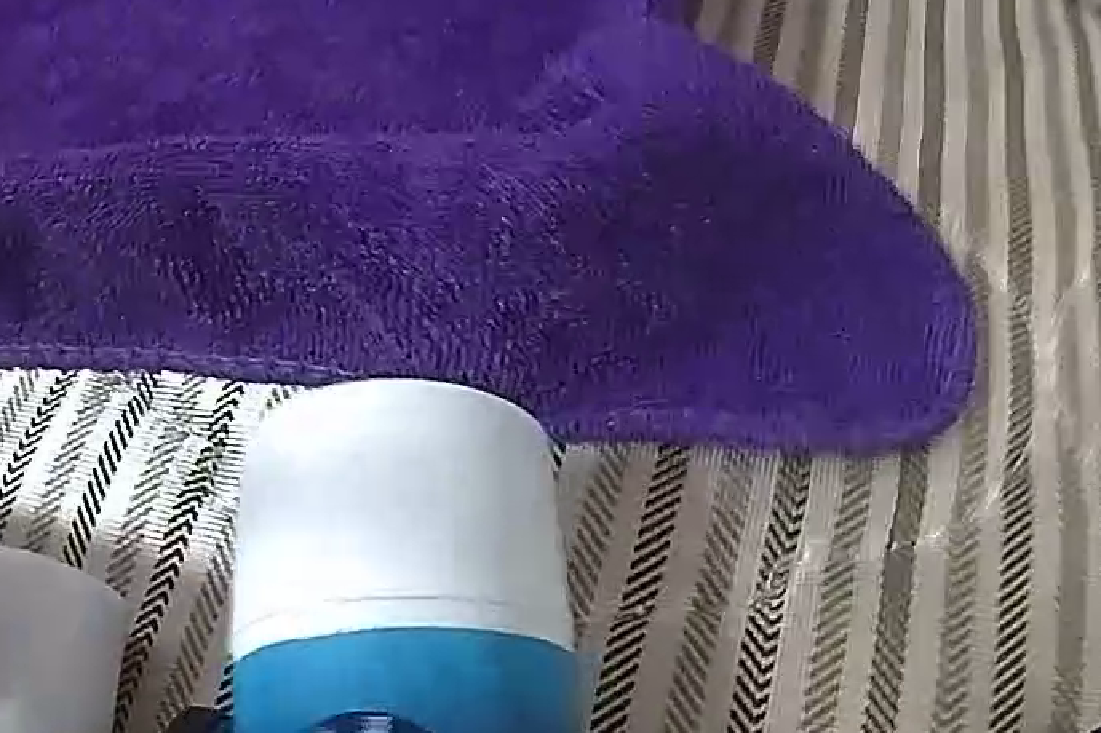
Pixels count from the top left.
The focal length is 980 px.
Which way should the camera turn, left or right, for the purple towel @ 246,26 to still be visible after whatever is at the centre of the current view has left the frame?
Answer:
Left
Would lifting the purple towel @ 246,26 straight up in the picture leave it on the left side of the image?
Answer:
Yes
